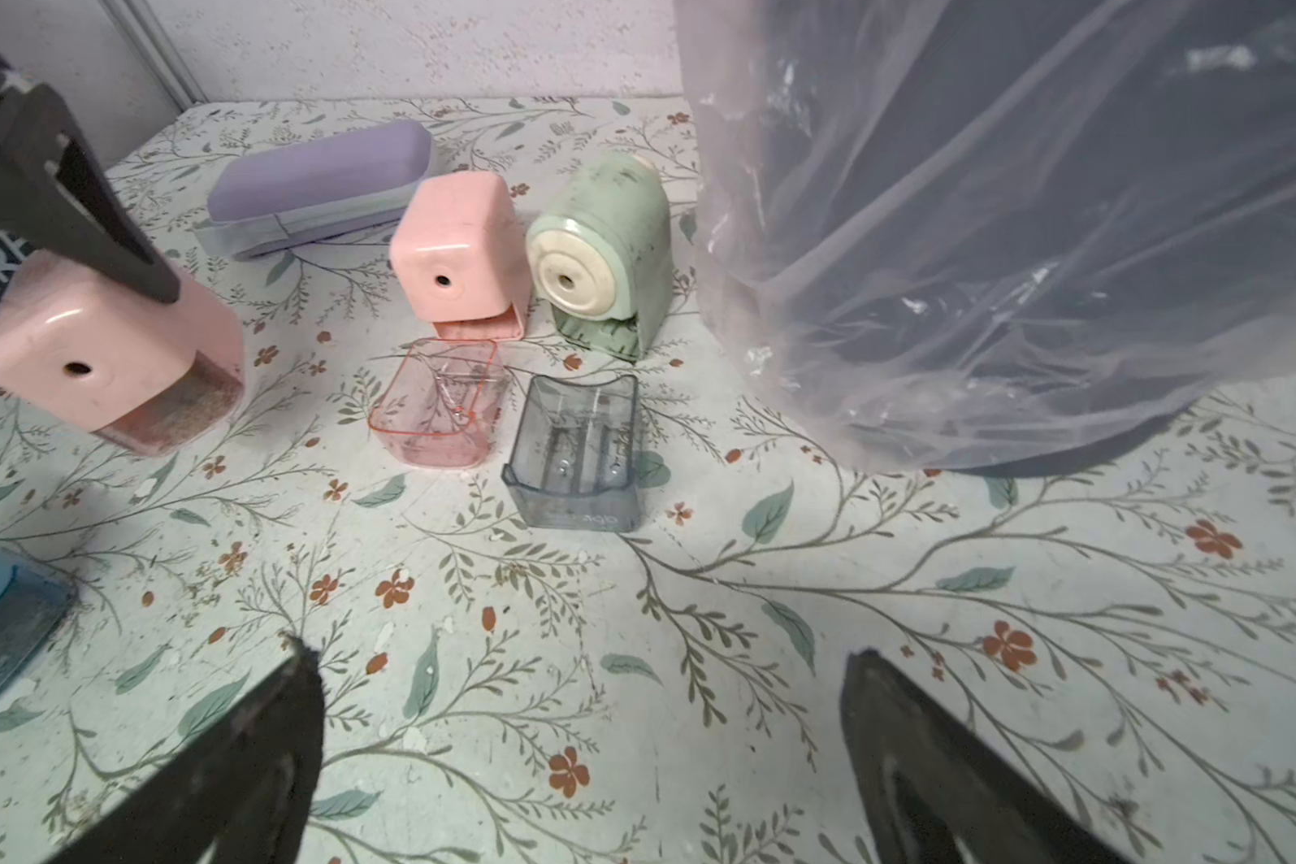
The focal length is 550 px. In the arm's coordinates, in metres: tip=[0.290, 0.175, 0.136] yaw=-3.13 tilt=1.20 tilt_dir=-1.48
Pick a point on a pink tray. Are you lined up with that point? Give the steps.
Pink tray: at (442, 410)
Spot straight below the gripper: (663, 796)
Offset right in the image ≈ -0.110 m
Offset up in the image ≈ 0.168 m
Image right, in the arm's axes = (cos(yaw), sin(yaw)) = (cos(-3.13), sin(-3.13)) = (-1.000, -0.012)
Image up, in the arm's axes = (-sin(yaw), cos(yaw)) = (0.012, -1.000)
Move = offset right × image right + offset up × image up = -0.110 × (-1.000, -0.012) + 0.168 × (0.012, -1.000) = (0.112, -0.167) m
New position = tip + move = (0.290, 0.175) + (0.112, -0.167) = (0.402, 0.008) m
Length of the move = √(0.112² + (-0.167)²) = 0.201 m
Lined up (within 0.02 m)? 0.201 ≥ 0.02, so no
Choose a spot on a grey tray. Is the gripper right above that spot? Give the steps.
Grey tray: at (578, 451)
Spot straight below the gripper: (663, 796)
Offset right in the image ≈ -0.030 m
Offset up in the image ≈ 0.134 m
Image right, in the arm's axes = (cos(yaw), sin(yaw)) = (cos(-3.13), sin(-3.13)) = (-1.000, -0.012)
Image up, in the arm's axes = (-sin(yaw), cos(yaw)) = (0.012, -1.000)
Move = offset right × image right + offset up × image up = -0.030 × (-1.000, -0.012) + 0.134 × (0.012, -1.000) = (0.032, -0.134) m
New position = tip + move = (0.290, 0.175) + (0.032, -0.134) = (0.322, 0.041) m
Length of the move = √(0.032² + (-0.134)²) = 0.138 m
Lined up (within 0.02 m)? 0.138 ≥ 0.02, so no
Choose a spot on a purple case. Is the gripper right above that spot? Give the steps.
Purple case: at (322, 181)
Spot straight below the gripper: (663, 796)
Offset right in the image ≈ -0.220 m
Offset up in the image ≈ 0.351 m
Image right, in the arm's axes = (cos(yaw), sin(yaw)) = (cos(-3.13), sin(-3.13)) = (-1.000, -0.012)
Image up, in the arm's axes = (-sin(yaw), cos(yaw)) = (0.012, -1.000)
Move = offset right × image right + offset up × image up = -0.220 × (-1.000, -0.012) + 0.351 × (0.012, -1.000) = (0.224, -0.348) m
New position = tip + move = (0.290, 0.175) + (0.224, -0.348) = (0.514, -0.173) m
Length of the move = √(0.224² + (-0.348)²) = 0.414 m
Lined up (within 0.02 m)? 0.414 ≥ 0.02, so no
